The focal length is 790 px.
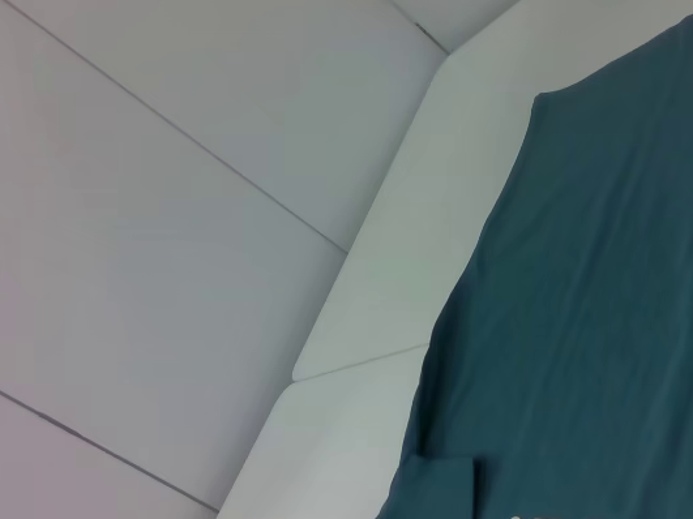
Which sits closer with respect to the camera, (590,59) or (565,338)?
(565,338)

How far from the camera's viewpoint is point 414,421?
624 millimetres

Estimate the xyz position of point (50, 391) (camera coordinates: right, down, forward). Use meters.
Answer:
(-0.333, 0.150, 0.906)

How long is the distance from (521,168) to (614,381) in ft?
1.070

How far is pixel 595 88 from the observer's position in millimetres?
733

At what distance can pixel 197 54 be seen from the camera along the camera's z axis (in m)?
1.069

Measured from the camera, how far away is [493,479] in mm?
525

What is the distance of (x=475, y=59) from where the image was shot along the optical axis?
3.647 ft

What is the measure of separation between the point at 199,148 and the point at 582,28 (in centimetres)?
49.6

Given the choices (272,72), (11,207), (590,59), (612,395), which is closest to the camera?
(612,395)

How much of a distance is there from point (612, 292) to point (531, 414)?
100 millimetres

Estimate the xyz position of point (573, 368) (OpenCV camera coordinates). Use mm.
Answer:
(152, 73, 524)

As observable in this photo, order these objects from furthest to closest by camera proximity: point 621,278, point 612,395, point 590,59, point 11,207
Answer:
point 11,207
point 590,59
point 621,278
point 612,395

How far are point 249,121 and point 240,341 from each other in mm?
299

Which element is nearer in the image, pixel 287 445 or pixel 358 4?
pixel 287 445

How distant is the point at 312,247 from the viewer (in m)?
1.092

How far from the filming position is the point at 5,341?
89.6 centimetres

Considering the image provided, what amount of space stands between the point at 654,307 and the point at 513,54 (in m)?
0.581

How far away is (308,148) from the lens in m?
1.117

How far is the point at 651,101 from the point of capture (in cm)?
64.1

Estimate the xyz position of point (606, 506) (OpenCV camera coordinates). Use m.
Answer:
(0.143, 0.137, 0.431)

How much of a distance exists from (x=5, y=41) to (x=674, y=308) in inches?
32.54

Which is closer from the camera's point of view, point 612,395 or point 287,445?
point 612,395
